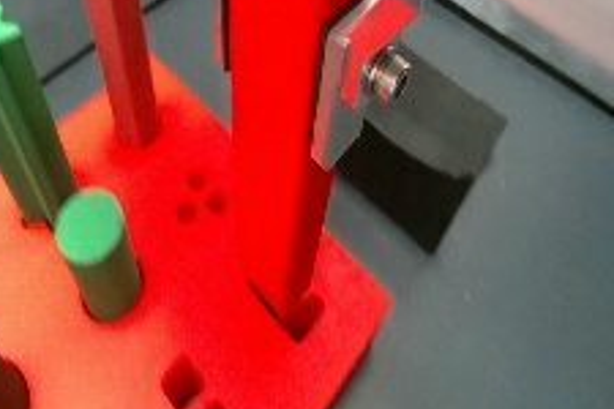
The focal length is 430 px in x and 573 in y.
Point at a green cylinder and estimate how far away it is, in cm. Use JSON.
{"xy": [94, 241], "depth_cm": 20.7}
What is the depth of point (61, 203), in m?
0.267
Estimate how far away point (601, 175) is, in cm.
36.8
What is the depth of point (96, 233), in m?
0.209
